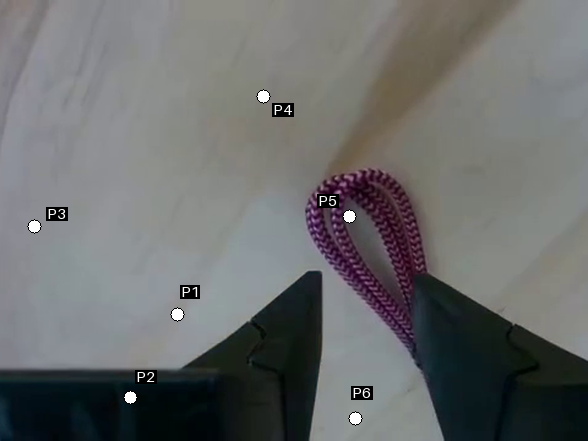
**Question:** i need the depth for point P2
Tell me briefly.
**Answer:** 3.5 cm or so.

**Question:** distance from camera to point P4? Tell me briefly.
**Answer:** Estimated at 11.5 cm.

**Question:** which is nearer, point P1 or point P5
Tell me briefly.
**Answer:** I'd say point P5.

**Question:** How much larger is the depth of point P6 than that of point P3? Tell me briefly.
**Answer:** About 2.7 cm further away.

